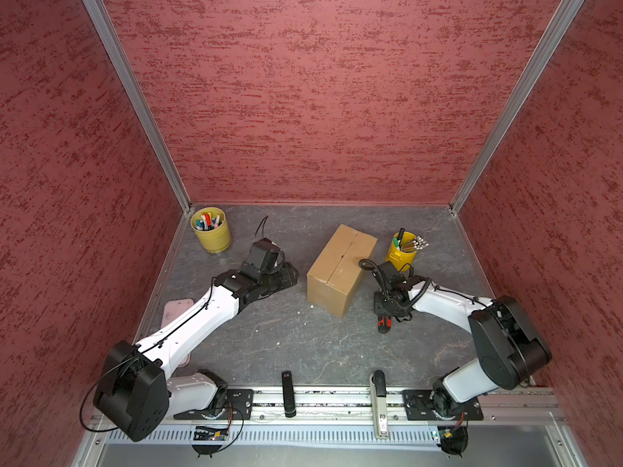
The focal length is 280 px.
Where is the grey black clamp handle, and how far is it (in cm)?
(377, 378), 75.0 cm
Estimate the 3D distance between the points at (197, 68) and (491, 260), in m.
1.182
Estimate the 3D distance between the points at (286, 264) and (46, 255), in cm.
52.2
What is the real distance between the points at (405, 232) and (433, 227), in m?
0.252
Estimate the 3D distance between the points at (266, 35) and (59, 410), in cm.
105.0
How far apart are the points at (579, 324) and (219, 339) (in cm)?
96.8
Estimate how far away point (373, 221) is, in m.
1.180
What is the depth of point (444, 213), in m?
1.208
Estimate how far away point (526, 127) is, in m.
0.883
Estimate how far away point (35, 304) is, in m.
0.576
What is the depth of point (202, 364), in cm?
82.5
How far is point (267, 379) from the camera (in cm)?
80.0
